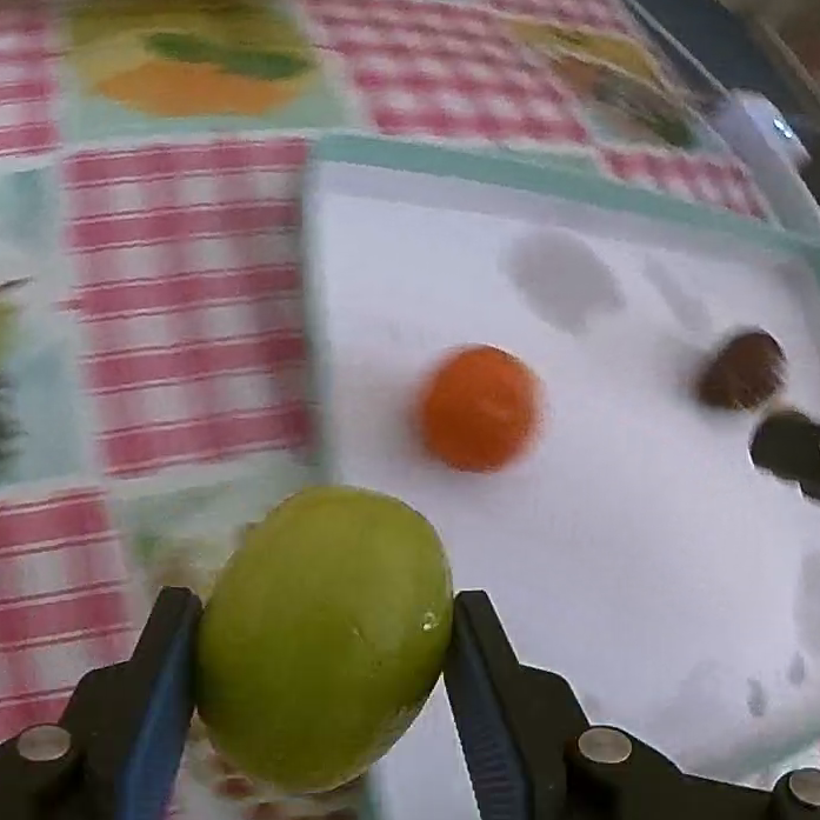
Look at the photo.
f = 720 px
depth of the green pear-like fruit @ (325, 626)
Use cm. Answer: ~9.7 cm.
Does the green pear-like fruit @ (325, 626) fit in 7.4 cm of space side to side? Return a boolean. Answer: True
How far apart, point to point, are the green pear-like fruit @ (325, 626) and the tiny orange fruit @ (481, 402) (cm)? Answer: ~12.4 cm.
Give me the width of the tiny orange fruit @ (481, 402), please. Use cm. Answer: ~3.5 cm.
